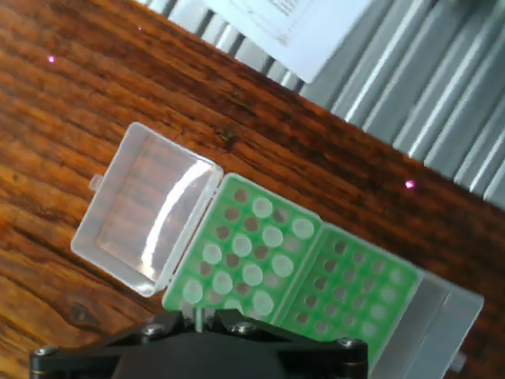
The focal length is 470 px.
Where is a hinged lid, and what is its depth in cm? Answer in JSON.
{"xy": [159, 183], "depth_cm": 49.7}
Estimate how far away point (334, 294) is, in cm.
38.4
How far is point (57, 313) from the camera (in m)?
0.51
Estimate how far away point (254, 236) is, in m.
0.37
